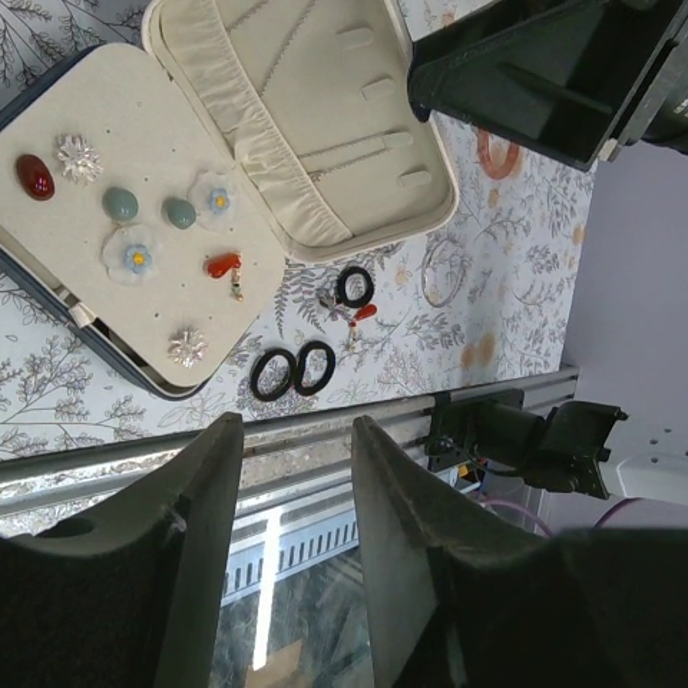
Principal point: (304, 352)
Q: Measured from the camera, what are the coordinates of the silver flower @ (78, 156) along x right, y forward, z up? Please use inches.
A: [-3.8, 9.3, 3.3]
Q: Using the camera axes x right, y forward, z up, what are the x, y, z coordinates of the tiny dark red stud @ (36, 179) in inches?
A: [-4.2, 8.8, 2.7]
